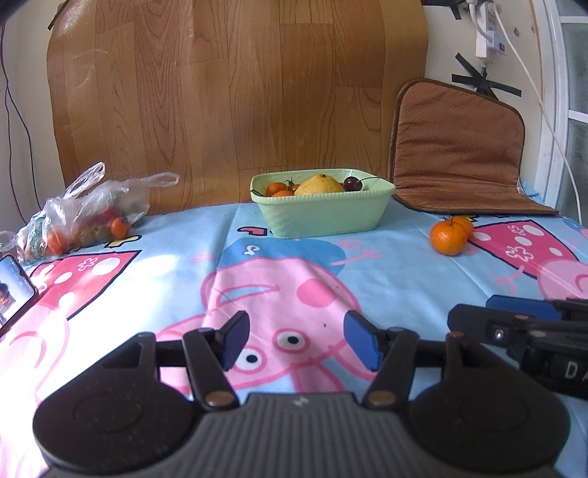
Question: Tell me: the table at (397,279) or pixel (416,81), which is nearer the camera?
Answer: the table at (397,279)

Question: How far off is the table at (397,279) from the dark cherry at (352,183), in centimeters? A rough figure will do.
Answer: 18 cm

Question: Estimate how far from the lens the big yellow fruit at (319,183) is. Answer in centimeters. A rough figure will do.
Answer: 30 cm

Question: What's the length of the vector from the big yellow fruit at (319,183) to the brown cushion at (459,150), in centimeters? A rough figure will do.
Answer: 35 cm

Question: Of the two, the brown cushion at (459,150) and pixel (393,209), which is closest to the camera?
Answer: pixel (393,209)

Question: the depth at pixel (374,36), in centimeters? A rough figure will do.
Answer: 34 cm

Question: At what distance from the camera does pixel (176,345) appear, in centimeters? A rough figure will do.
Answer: 9 cm

